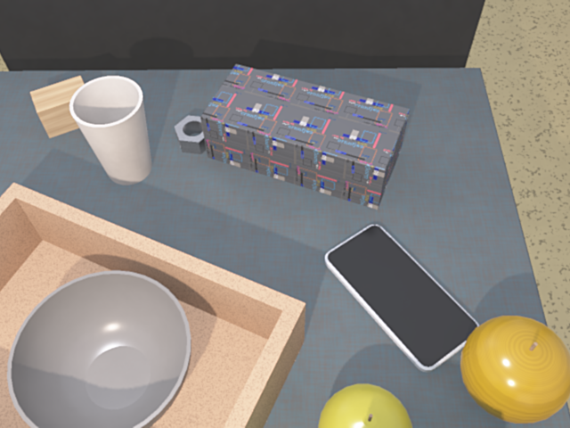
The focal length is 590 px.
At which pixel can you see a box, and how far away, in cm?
[305,134], 58.7 cm

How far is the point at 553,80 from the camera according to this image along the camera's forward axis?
1593mm

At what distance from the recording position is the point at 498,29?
5.644 ft

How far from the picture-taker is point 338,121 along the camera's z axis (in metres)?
0.596

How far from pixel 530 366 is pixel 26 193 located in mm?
451

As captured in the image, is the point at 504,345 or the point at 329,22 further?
the point at 329,22

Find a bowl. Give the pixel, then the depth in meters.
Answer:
(101, 354), 0.516 meters

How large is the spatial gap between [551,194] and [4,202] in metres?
1.212

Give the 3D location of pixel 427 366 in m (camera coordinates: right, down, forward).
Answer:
(0.122, 0.130, 0.506)

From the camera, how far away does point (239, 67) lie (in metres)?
0.647

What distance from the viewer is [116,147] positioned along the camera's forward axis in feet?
1.892

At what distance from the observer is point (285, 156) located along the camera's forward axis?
601 mm

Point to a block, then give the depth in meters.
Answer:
[57, 106], 0.650 meters

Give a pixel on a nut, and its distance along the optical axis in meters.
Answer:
(188,129), 0.670 meters

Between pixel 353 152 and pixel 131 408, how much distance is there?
0.308m

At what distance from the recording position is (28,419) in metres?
0.425

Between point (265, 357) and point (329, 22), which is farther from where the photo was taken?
point (329, 22)

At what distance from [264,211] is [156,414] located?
249 mm

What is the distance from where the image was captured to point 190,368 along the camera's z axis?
512 mm

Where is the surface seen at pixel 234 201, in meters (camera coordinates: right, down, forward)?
(-0.054, -0.014, 0.621)
